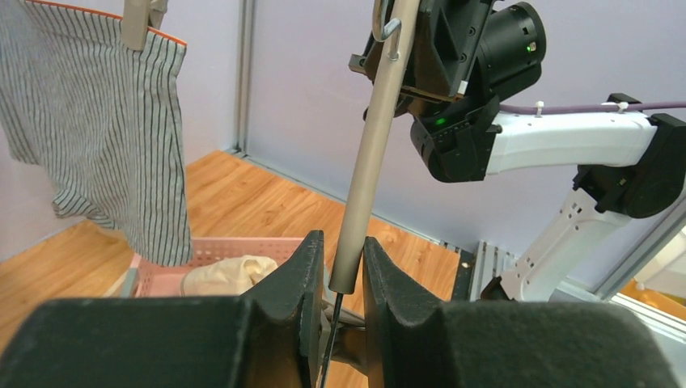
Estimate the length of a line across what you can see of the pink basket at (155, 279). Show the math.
Actual size ≈ 26.1 cm
Edges: (127, 283), (292, 237)
Apparent size = √((292 − 127)² + (283 − 237)²) = 171 px
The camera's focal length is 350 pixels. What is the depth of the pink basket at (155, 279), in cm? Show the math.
Distance = focal length × actual size / apparent size = 350 × 26.1 / 171 = 53.4 cm
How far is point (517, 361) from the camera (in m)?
0.031
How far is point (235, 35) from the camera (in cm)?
85.4
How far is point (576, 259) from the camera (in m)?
0.466
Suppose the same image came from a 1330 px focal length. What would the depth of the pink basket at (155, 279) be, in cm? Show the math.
Distance = focal length × actual size / apparent size = 1330 × 26.1 / 171 = 203.0 cm
